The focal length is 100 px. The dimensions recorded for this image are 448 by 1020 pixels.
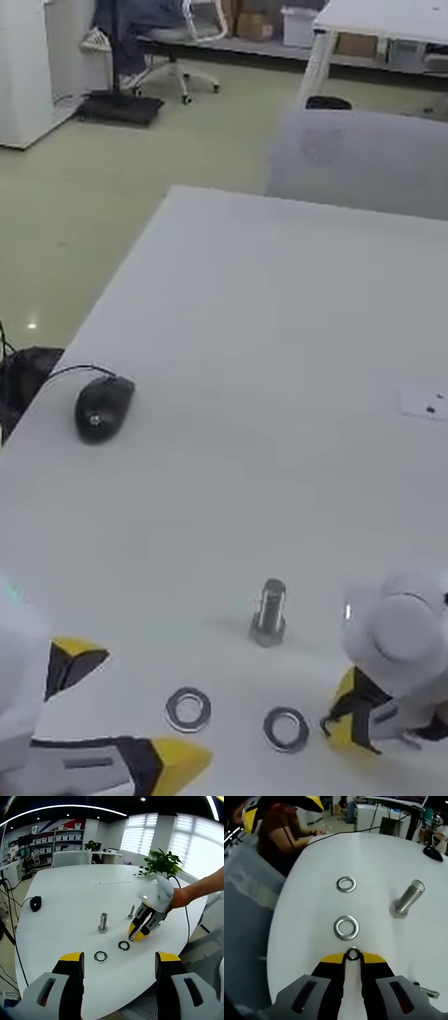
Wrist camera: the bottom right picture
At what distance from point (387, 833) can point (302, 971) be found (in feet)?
8.37

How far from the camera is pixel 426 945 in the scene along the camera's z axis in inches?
3.89

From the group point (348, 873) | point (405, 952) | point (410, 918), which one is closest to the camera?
point (405, 952)

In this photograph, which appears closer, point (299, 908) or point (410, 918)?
point (410, 918)

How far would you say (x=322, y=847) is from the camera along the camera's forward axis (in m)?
0.26

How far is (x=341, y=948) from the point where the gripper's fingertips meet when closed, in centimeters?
1.8

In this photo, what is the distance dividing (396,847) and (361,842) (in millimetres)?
109

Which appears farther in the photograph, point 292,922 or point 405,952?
point 292,922

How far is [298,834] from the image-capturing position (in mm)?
642

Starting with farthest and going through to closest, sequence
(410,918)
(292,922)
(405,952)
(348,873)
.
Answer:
1. (348,873)
2. (292,922)
3. (410,918)
4. (405,952)

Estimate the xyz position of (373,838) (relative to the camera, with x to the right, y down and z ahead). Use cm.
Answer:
(11.8, -23.9, 25.7)

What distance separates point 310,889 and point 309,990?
6.50 inches

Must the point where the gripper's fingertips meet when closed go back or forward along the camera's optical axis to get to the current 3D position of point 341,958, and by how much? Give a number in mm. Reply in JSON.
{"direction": "back", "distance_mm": 34}

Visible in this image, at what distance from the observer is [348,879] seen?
17.9 cm

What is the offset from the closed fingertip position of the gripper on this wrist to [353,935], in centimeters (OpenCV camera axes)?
(0.3, -2.7, 0.8)

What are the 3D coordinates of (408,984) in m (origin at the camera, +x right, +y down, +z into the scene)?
(0.046, 0.052, 0.037)

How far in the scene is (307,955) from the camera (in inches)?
5.06

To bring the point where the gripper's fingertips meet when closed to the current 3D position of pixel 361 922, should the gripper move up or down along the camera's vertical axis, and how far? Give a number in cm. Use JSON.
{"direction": "up", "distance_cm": 4.3}

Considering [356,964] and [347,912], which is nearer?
[356,964]

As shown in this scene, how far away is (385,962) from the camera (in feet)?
0.24

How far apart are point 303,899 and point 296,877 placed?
0.07 meters

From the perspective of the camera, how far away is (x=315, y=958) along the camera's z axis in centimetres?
12.5

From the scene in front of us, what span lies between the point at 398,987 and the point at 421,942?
0.11 m

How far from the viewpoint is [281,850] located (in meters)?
0.40

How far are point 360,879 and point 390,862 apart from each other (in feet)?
0.32

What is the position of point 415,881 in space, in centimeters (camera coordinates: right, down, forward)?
(8.6, -3.1, 8.1)

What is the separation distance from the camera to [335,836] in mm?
288
